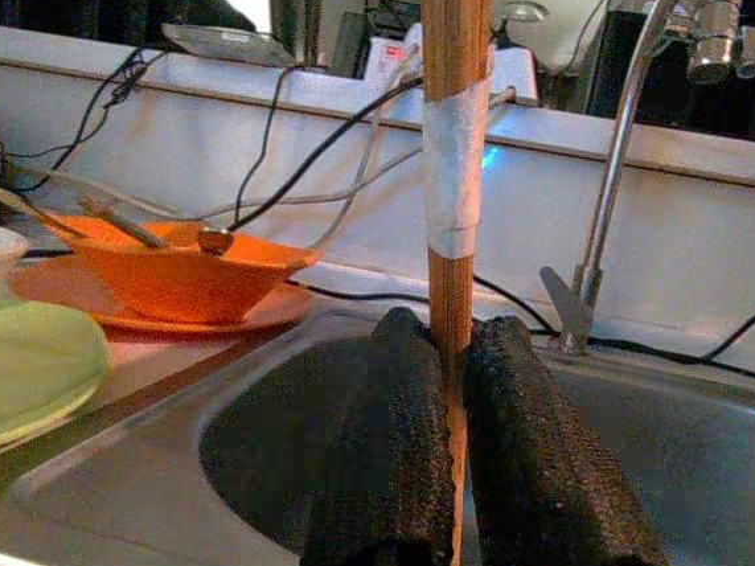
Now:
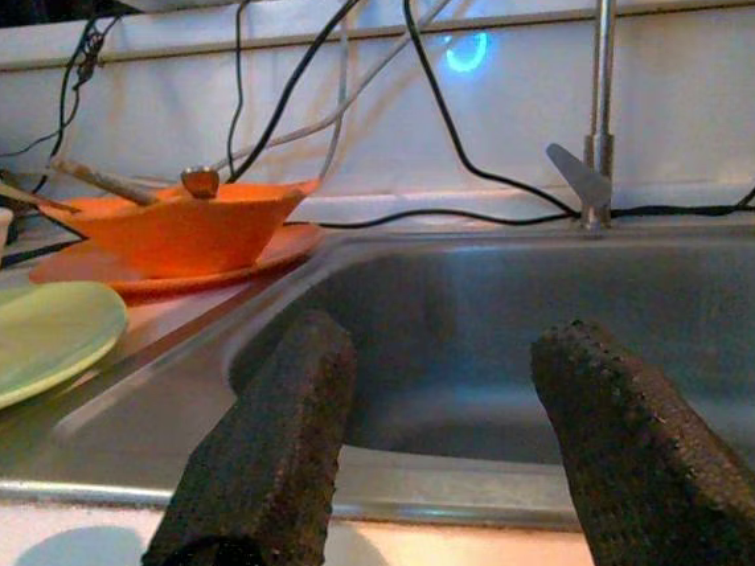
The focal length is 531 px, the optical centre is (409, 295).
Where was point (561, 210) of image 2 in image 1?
[541, 327]
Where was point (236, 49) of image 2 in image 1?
[270, 107]
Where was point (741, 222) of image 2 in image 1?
[703, 376]
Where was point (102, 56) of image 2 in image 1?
[140, 82]
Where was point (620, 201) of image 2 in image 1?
[598, 331]
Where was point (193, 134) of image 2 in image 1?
[207, 173]
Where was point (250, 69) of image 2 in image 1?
[279, 127]
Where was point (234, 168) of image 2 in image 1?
[239, 216]
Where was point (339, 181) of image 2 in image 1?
[336, 250]
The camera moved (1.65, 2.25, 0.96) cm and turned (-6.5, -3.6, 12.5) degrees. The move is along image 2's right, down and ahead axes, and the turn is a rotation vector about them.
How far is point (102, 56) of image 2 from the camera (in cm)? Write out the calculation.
In image 1: (140, 82)
Lens distortion: small
Without the rotation = (140, 82) rotated by (6.5, 3.6, -12.5) degrees = (123, 80)
Parallax in y = 80 − 56 = 24 px
Pixels from centre = 80 − 295 = -215 px
Depth = (focal length × move down − pixels from centre × move ahead) / parallax = (531 × 2.25 − (-215) × 0.96) / 24 = (1194.75 − (-206.4)) / 24 = 1401.15 / 24 = 58.4 cm
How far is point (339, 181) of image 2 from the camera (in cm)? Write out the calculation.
In image 1: (336, 250)
Lens distortion: small
Without the rotation = (336, 250) rotated by (6.5, 3.6, -12.5) degrees = (354, 203)
Parallax in y = 203 − 181 = 22 px
Pixels from centre = 203 − 295 = -92 px
Depth = (focal length × move down − pixels from centre × move ahead) / parallax = (531 × 2.25 − (-92) × 0.96) / 22 = (1194.75 − (-88.32)) / 22 = 1283.07 / 22 = 58.3 cm
